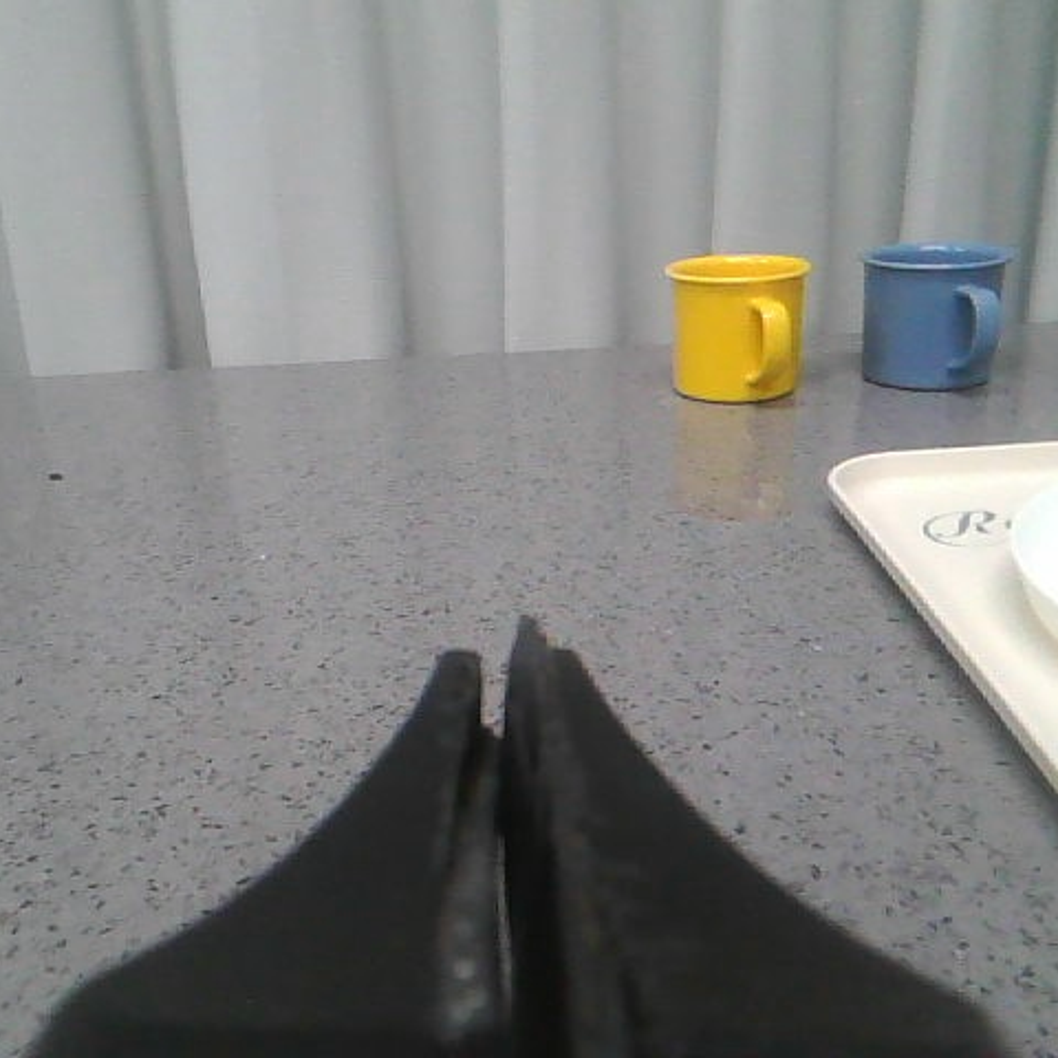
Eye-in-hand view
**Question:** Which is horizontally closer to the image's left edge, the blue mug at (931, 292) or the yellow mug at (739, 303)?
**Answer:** the yellow mug

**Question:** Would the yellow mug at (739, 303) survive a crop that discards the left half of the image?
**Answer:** yes

